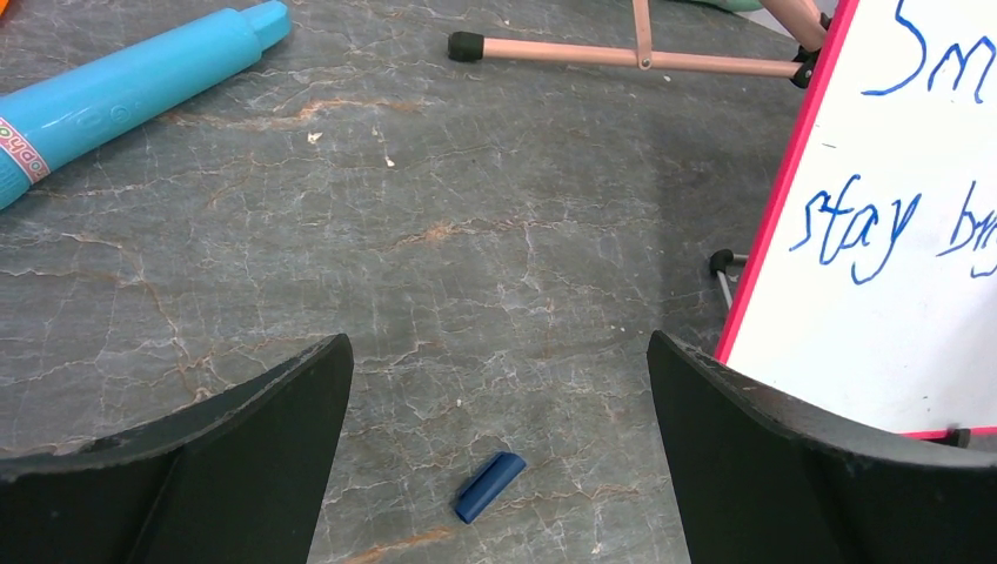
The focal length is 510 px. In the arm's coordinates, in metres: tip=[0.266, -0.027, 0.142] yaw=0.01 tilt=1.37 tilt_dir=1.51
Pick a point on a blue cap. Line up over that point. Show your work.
Blue cap: pixel (496, 475)
Where the gripper would land: (418, 434)
Offset right in the picture ≈ 0.040 m
Offset up in the picture ≈ -0.019 m
Picture right, in the arm's axes = (cos(yaw), sin(yaw)) = (cos(0.01), sin(0.01)) = (1.000, 0.010)
Picture up, in the arm's axes = (-sin(yaw), cos(yaw)) = (-0.010, 1.000)
Move = offset right × picture right + offset up × picture up = 0.040 × (1.000, 0.010) + (-0.019) × (-0.010, 1.000) = (0.040, -0.019) m
New position = tip + move = (0.266, -0.027) + (0.040, -0.019) = (0.306, -0.046) m
Length of the move = √(0.040² + (-0.019)²) = 0.044 m
Lined up already (within 0.02 m)? 0.044 ≥ 0.02, so no
